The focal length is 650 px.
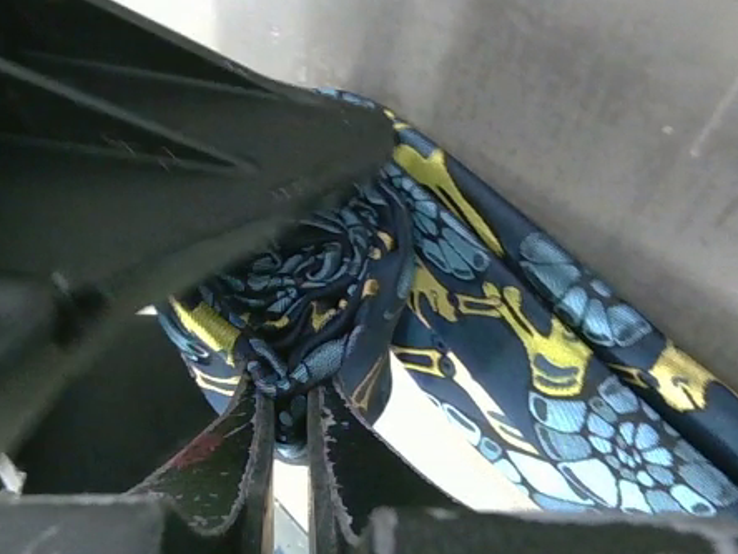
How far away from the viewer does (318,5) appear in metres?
0.139

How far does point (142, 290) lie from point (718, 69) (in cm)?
8.7

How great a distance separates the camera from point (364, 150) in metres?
0.125

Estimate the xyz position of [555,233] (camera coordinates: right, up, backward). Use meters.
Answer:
(0.035, 0.008, -0.125)

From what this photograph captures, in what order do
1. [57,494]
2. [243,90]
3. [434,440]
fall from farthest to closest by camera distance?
[434,440] → [57,494] → [243,90]

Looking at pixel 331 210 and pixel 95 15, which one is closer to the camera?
pixel 95 15

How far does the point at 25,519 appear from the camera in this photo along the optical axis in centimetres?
3.3

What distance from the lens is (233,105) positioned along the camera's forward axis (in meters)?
0.118

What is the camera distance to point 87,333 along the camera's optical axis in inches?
3.57

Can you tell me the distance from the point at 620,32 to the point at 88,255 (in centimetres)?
8.4

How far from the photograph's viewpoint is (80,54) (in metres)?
0.112

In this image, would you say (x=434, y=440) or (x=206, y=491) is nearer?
(x=206, y=491)

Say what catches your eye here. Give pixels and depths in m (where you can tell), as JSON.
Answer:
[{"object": "coil", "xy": [314, 290], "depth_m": 0.135}, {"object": "tie", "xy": [579, 361]}]

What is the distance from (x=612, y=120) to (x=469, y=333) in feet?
0.175

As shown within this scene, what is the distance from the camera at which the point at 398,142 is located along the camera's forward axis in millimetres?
136

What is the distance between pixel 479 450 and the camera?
156 mm

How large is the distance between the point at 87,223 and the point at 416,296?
7.5cm

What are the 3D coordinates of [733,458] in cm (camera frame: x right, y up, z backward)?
(6.1, -3.0, -11.3)
